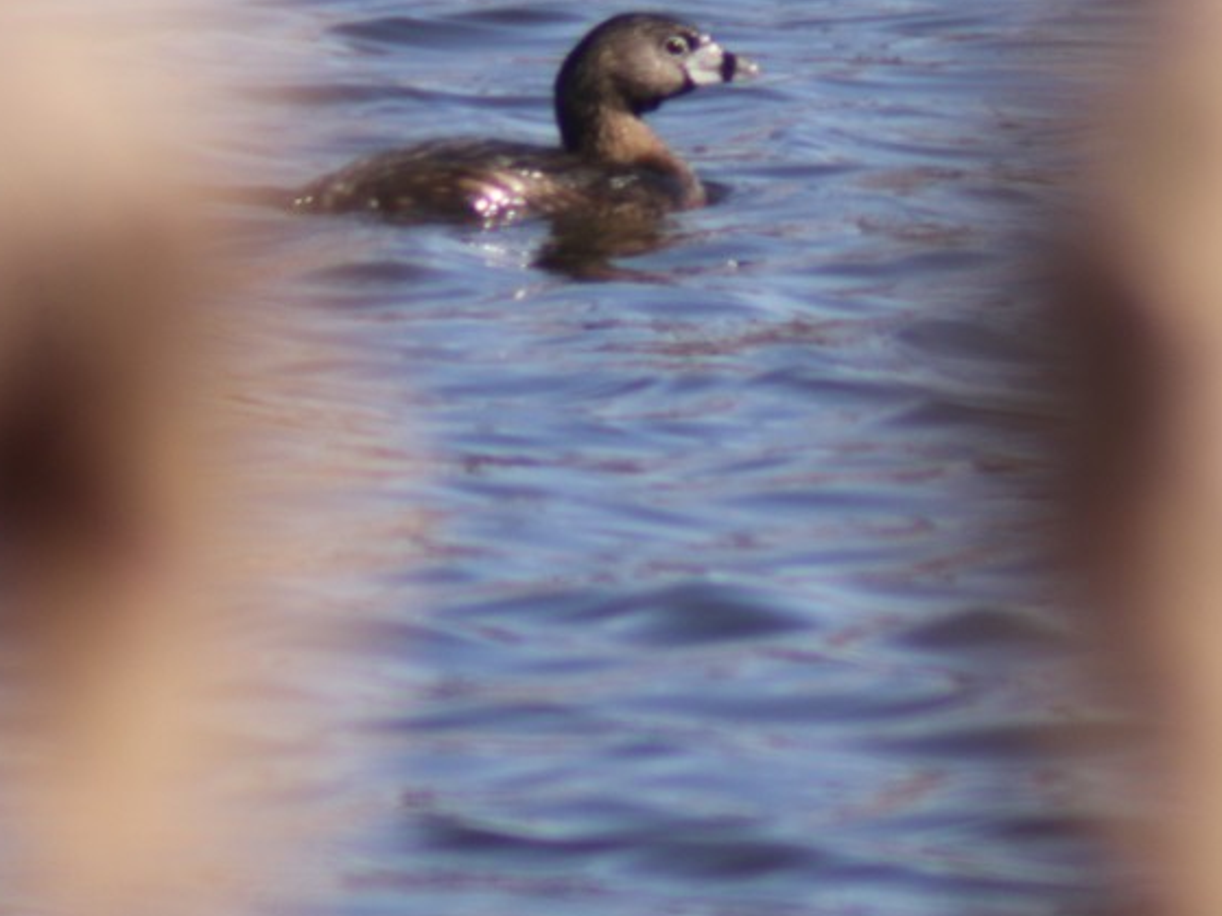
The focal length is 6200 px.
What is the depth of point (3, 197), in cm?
176.0
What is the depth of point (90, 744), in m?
1.773
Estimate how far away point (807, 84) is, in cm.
399.2
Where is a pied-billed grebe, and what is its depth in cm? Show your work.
Position in the image: (580, 158)
Endpoints: (307, 210), (753, 71)
Apparent size = √((753 − 307)² + (210 − 71)²) = 467 px
Real size ≈ 28.2 cm
Depth = focal length × real size / apparent size = 6200 × 28.2 / 467 = 374.4 cm
